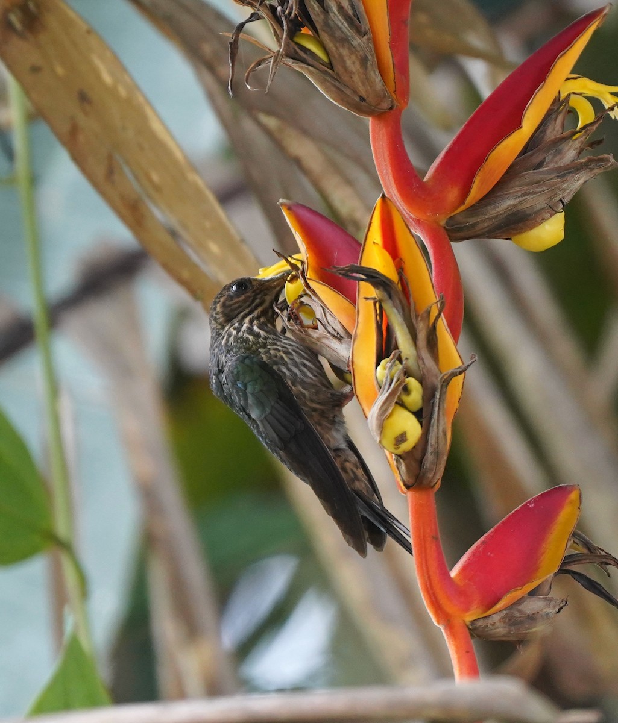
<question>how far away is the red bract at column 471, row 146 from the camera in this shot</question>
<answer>39.6 cm.</answer>
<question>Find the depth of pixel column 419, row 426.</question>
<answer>37.0 cm.</answer>
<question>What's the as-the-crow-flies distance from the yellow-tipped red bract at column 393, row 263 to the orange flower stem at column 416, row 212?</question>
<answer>3.0 cm.</answer>
